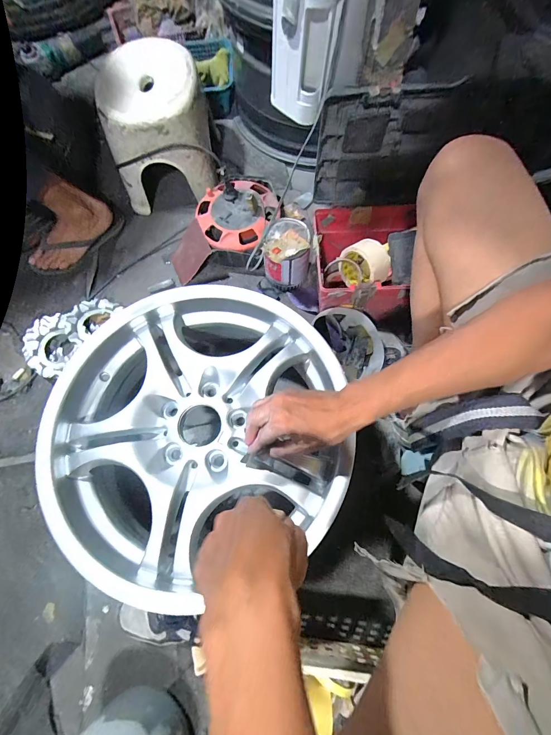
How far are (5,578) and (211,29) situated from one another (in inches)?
55.36

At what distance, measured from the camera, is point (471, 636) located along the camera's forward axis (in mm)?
263

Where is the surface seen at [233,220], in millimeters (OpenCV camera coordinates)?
(-96, -334, 716)

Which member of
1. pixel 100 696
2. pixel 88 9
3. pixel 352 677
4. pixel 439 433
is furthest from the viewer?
pixel 88 9

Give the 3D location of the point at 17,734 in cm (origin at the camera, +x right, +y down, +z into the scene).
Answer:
(-42.9, 61.0, 52.3)

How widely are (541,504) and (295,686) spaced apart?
24.5cm

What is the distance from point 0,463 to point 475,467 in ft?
2.777

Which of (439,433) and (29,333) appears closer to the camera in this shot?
(439,433)

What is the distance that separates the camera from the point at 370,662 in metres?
0.478

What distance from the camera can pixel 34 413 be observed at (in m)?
0.680

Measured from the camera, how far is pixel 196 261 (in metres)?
0.738

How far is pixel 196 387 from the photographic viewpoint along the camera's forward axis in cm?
51.1

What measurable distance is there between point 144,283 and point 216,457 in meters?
0.500

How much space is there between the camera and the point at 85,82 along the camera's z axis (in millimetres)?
934

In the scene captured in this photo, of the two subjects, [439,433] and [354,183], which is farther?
[354,183]

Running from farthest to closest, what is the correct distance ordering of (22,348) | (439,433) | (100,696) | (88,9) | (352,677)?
(88,9)
(22,348)
(100,696)
(352,677)
(439,433)

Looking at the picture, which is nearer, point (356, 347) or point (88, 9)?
point (356, 347)

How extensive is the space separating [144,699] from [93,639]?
0.153m

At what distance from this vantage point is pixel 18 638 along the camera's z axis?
56.2 centimetres

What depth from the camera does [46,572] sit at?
0.588 m

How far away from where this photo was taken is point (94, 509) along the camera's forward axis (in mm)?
464

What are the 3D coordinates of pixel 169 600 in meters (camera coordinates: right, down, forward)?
(-0.131, 0.290, 0.390)

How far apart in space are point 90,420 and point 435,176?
60.4 centimetres
